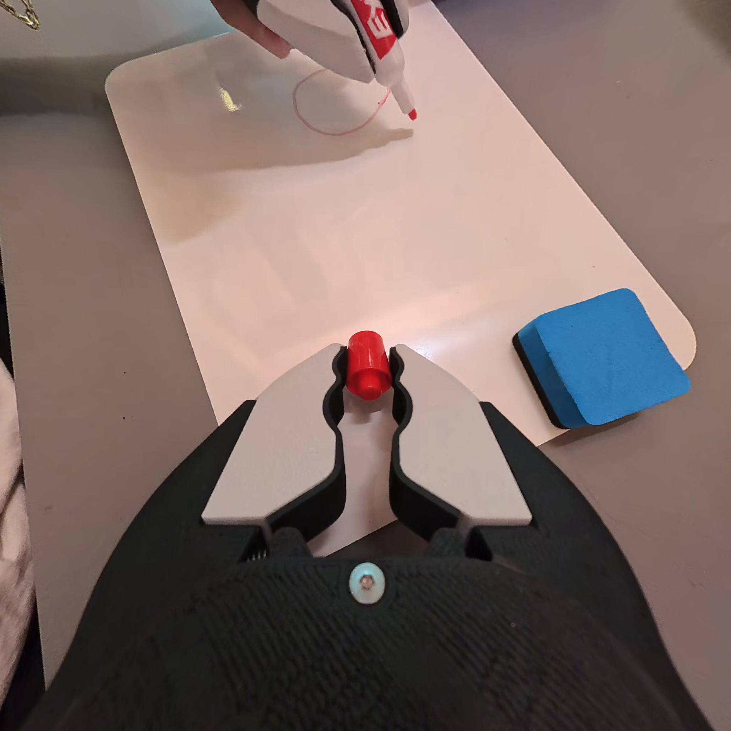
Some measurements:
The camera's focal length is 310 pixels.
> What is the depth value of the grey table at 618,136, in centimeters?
19.3 cm.
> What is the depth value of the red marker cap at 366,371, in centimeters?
11.7 cm.
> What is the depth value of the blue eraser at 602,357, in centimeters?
12.9 cm.
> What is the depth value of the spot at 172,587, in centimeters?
5.3 cm.
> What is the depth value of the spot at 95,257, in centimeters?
16.9 cm.
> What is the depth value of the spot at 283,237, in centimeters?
17.1 cm.
